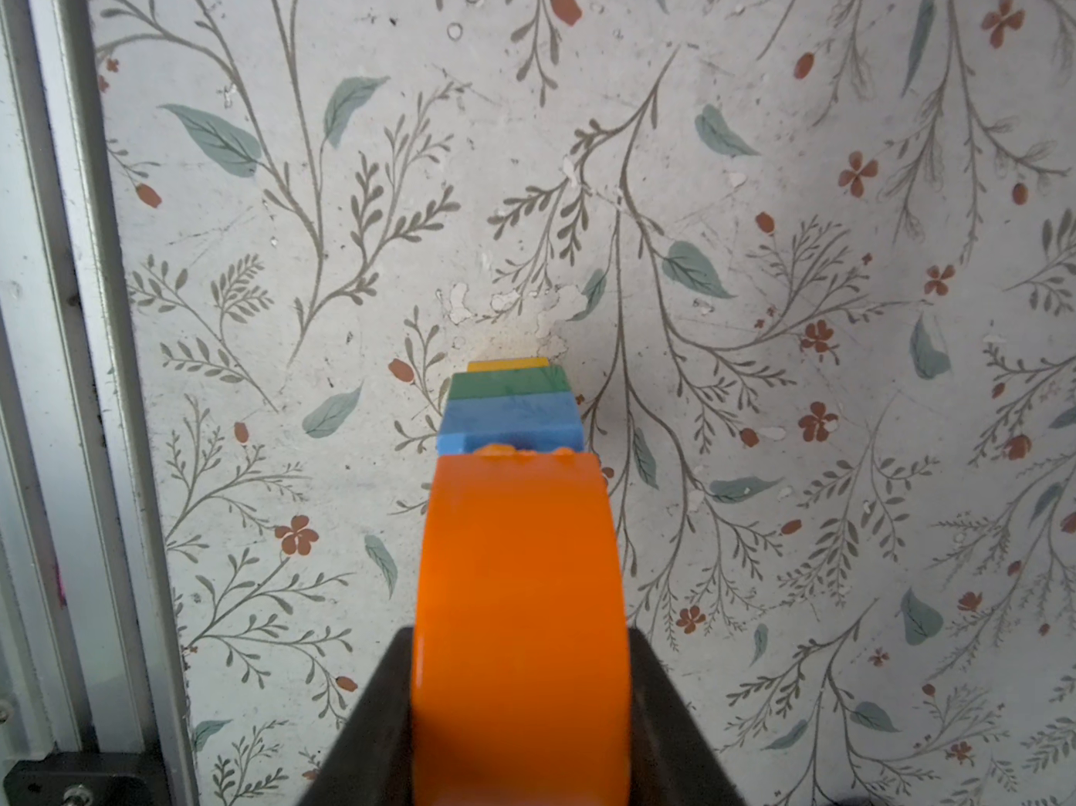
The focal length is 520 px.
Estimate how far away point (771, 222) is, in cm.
19.5
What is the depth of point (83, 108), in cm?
17.6
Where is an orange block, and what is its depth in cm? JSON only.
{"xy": [522, 686], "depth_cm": 7.6}
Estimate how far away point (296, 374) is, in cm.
20.5
